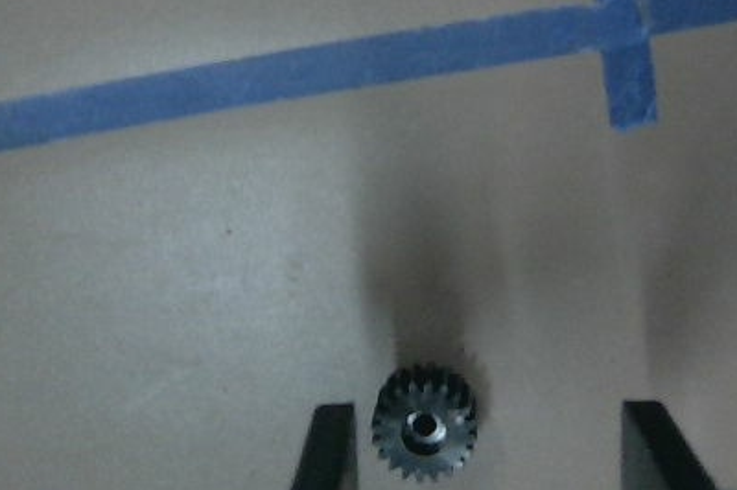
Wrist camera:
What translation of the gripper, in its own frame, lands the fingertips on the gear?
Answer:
0.011 metres left, 0.001 metres up, 0.016 metres forward.
